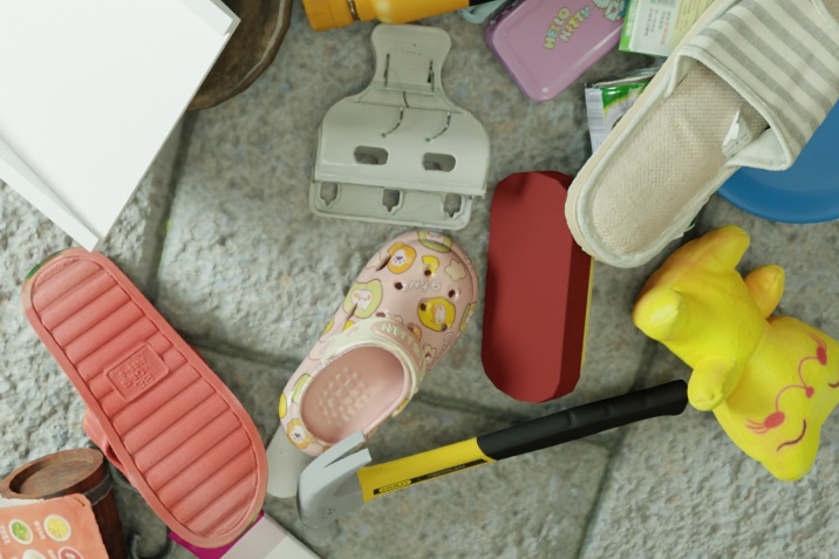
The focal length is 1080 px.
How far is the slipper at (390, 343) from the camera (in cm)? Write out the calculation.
Edges: (454, 242), (303, 453)
Actual span across the line of sight ≈ 19.4 cm
Span in pixels = √((454 − 303)² + (453 − 242)²) = 259 px
Depth = focal length × actual span ÷ span in pixels = 1080 × 19.4 ÷ 259 = 80.9 cm
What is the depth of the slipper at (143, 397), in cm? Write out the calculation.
Edges: (36, 268), (253, 523)
Actual span across the line of sight ≈ 25.0 cm
Span in pixels = √((253 − 36)² + (523 − 268)²) = 335 px
Depth = focal length × actual span ÷ span in pixels = 1080 × 25.0 ÷ 335 = 80.6 cm
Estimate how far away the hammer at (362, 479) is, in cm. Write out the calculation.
Edges: (297, 502), (682, 381)
Actual span across the line of sight ≈ 31.7 cm
Span in pixels = √((682 − 297)² + (502 − 381)²) = 404 px
Depth = focal length × actual span ÷ span in pixels = 1080 × 31.7 ÷ 404 = 84.7 cm
